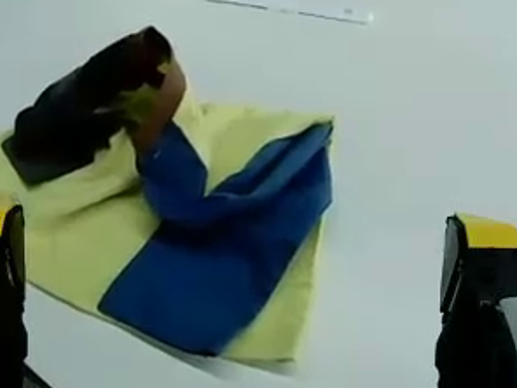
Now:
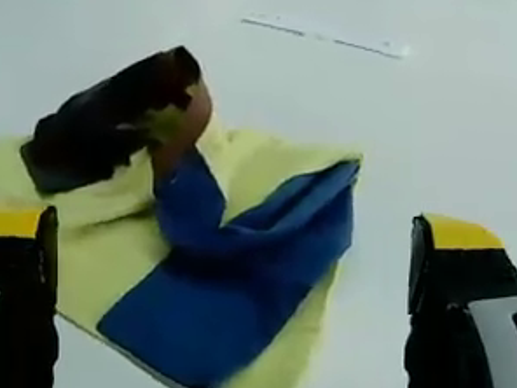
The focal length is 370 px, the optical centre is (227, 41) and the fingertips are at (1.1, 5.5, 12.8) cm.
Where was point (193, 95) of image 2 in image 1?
[165, 72]
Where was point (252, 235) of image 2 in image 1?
[236, 200]
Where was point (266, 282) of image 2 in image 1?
[255, 243]
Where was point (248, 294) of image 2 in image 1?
[240, 256]
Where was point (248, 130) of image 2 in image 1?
[221, 102]
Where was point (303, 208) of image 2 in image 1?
[281, 171]
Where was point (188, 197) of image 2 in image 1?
[171, 171]
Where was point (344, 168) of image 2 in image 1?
[318, 131]
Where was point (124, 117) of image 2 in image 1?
[100, 102]
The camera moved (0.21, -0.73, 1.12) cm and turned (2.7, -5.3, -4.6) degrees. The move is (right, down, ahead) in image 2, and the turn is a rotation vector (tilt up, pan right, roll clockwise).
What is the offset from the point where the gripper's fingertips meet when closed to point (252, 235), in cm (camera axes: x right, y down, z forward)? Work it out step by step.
Same point in image 1: (236, 200)
Lens distortion: too large to triangulate
Depth ≈ 22.0 cm
Right of the camera ≈ 1.6 cm
Down from the camera ≈ 12.7 cm
From the fingertips = (right, down, depth) - fingertips = (1.6, 12.7, 22.0) - (1.1, 5.5, 12.8) = (0.5, 7.2, 9.2) cm
Between the fingers? no
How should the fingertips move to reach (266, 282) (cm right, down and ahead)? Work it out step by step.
Same point in image 1: (255, 243)
Lens distortion: too large to triangulate
Depth ≈ 19.8 cm
Right of the camera ≈ 2.5 cm
Down from the camera ≈ 15.2 cm
From the fingertips = (right, down, depth) - fingertips = (2.5, 15.2, 19.8) - (1.1, 5.5, 12.8) = (1.4, 9.7, 7.0) cm
Between the fingers? no
